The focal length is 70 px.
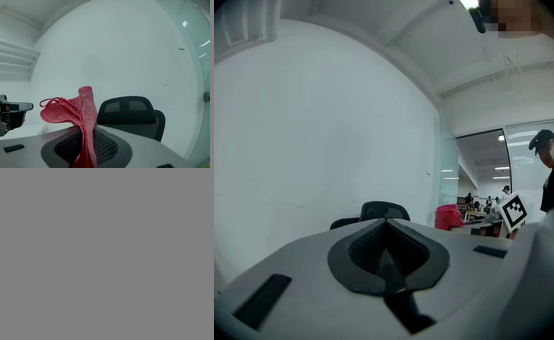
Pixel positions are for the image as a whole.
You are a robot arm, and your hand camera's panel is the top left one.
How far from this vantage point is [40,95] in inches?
31.49

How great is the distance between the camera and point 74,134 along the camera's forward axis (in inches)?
2.63

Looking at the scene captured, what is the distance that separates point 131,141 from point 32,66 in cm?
178.4

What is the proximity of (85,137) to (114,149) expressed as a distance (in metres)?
0.046

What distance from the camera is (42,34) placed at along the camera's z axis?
3.982ft

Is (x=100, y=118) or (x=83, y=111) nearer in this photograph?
(x=83, y=111)

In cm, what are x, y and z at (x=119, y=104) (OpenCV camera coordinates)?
(9.5, 12.9, 43.7)

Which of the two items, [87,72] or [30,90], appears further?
[30,90]

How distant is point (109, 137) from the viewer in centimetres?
6.2

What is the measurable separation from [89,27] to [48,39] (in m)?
0.806

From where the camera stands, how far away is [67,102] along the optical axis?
3.63 inches

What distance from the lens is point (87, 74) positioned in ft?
2.092

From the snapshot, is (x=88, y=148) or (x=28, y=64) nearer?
(x=88, y=148)

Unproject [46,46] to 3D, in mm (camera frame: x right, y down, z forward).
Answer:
(-951, -680, 853)

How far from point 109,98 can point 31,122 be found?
1604 millimetres

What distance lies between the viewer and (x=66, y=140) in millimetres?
51

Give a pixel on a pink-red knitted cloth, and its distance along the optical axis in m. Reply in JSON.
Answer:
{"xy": [78, 112], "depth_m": 0.089}

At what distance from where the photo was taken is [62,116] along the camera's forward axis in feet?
0.274
